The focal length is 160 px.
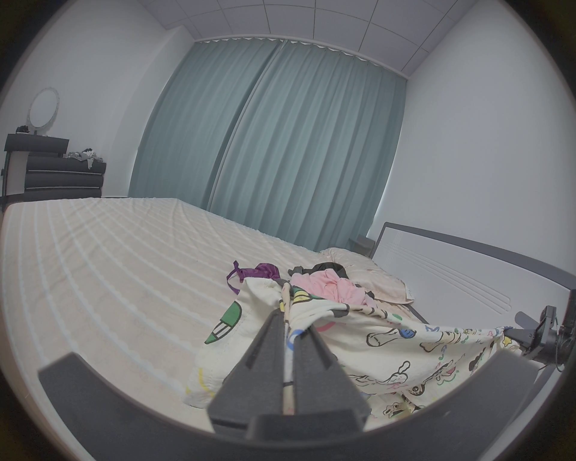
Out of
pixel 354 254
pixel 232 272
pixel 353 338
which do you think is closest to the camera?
pixel 353 338

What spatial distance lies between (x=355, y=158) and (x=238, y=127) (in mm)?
1296

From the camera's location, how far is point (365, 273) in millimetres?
757

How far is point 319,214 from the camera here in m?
1.556

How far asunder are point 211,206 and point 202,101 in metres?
1.354

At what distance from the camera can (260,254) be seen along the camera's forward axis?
81.8cm

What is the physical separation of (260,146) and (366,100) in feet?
4.428

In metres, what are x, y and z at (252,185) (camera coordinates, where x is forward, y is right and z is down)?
(1.551, -0.364, -0.471)

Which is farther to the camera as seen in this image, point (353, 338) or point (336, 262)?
point (336, 262)

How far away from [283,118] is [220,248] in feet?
4.928

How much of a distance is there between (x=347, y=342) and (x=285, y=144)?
1.678m

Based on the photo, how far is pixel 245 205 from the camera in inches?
62.42

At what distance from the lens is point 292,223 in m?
1.579

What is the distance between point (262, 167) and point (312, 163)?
51.7cm

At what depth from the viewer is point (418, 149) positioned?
3.269ft

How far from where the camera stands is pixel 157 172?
159.4 cm

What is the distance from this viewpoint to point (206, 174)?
155.6cm

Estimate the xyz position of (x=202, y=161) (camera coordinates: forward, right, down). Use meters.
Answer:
(1.539, -0.954, -0.779)

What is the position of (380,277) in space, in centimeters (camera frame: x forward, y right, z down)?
(75.9, 51.3, 25.6)

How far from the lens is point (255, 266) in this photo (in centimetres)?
65.8

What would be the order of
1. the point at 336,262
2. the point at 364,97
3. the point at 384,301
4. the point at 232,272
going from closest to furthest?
1. the point at 232,272
2. the point at 384,301
3. the point at 336,262
4. the point at 364,97

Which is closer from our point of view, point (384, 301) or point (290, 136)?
point (384, 301)

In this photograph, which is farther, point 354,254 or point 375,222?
point 375,222
